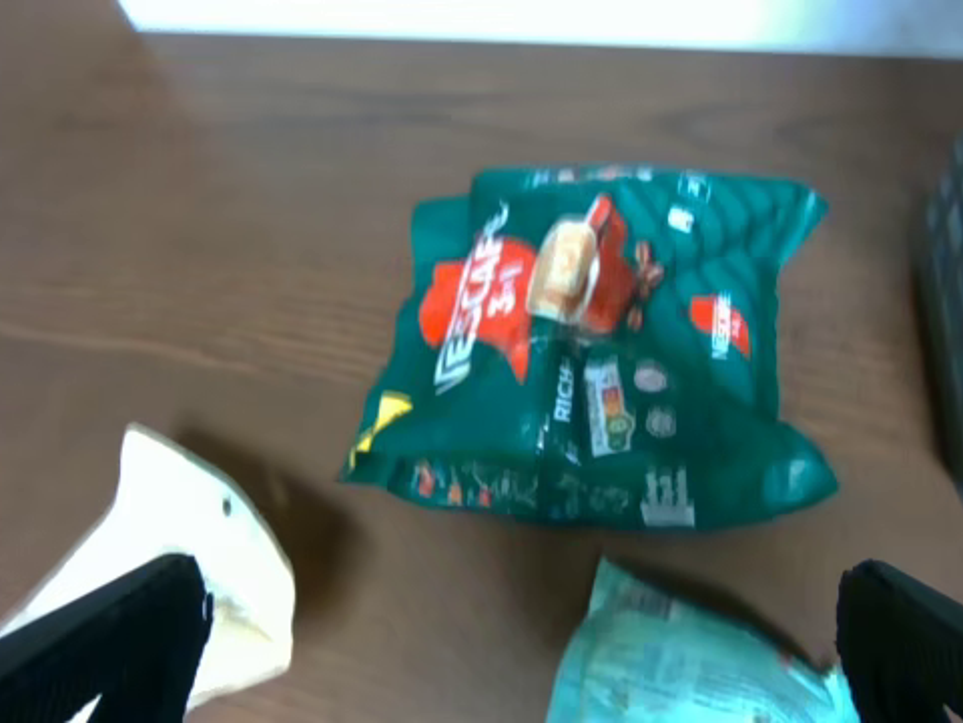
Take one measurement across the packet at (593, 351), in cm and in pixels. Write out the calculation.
True size ≈ 18.2 cm
Edge pixels: (589, 522), (598, 169)
Size in pixels = sqrt((598 - 589)^2 + (522 - 169)^2) = 353 px
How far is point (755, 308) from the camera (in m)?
0.342
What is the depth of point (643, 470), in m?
0.272
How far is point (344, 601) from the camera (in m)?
0.324
